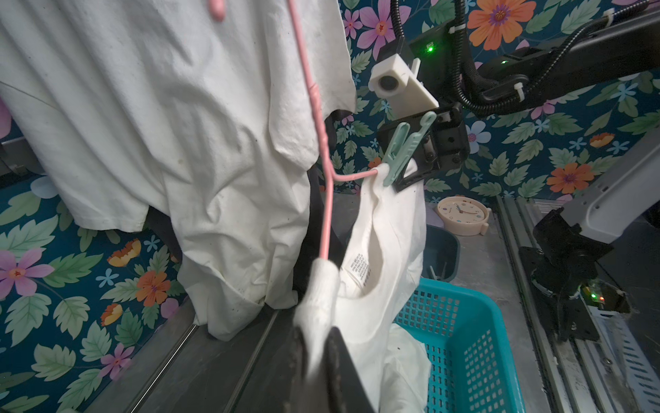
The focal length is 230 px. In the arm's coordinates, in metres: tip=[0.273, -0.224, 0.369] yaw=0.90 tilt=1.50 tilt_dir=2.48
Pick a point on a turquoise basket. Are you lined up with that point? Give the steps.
Turquoise basket: at (450, 317)
Going straight down, the gripper lands at: (319, 338)
Error right in the picture ≈ 0.183 m
Error up in the picture ≈ 0.194 m
Picture right, in the arm's axes = (cos(yaw), sin(yaw)) = (cos(0.90), sin(0.90)) = (0.622, 0.783)
Picture up, in the arm's axes = (-sin(yaw), cos(yaw)) = (-0.783, 0.622)
Move = error right × picture right + error up × picture up = 0.183 × (0.622, 0.783) + 0.194 × (-0.783, 0.622) = (-0.038, 0.264) m
New position = tip + move = (0.273, -0.224) + (-0.038, 0.264) = (0.235, 0.040) m
Length of the move = √((-0.038)² + 0.264²) = 0.267 m
Lined up (within 0.02 m)? 0.267 ≥ 0.02, so no
